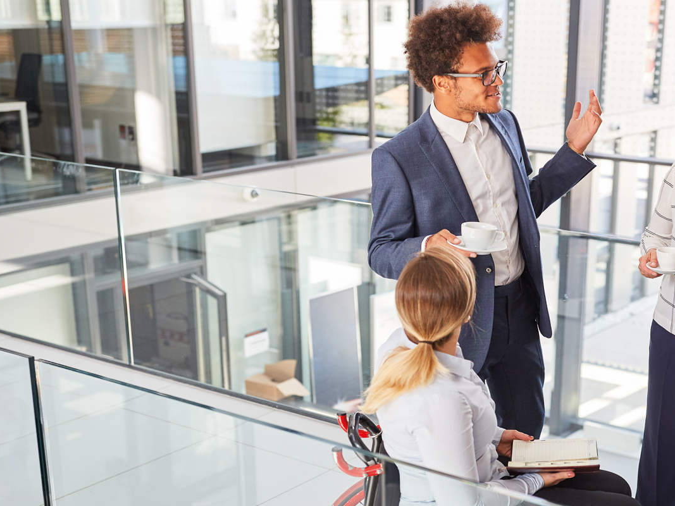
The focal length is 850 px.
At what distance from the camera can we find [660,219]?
224 cm

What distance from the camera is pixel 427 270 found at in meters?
1.70

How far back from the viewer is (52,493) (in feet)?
7.65

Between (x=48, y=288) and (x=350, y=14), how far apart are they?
11.2 ft

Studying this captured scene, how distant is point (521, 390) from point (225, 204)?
2340 millimetres

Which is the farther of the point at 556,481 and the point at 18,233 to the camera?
the point at 18,233

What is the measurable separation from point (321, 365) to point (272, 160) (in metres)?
2.62

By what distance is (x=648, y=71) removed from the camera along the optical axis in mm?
6763

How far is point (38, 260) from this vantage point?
16.4 feet

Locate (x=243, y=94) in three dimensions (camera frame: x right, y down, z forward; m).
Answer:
(-0.70, -1.20, 6.55)

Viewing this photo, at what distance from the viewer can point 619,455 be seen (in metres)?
3.25

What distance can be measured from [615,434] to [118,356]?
2.71m

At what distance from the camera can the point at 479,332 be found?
217cm

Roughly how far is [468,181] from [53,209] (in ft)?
10.6

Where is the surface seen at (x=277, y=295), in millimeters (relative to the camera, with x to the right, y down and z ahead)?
(-321, 233, 4684)

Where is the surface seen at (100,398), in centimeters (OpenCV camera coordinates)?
(-56, 34, 208)

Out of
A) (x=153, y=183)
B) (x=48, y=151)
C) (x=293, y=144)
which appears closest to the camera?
(x=153, y=183)

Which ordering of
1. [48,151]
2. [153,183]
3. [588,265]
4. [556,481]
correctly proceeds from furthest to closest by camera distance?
[48,151], [153,183], [588,265], [556,481]

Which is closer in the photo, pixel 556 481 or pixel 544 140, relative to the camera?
pixel 556 481

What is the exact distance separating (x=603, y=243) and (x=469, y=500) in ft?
6.79

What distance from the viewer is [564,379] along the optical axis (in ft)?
12.2

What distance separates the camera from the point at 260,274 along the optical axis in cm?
470

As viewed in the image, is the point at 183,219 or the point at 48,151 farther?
the point at 48,151
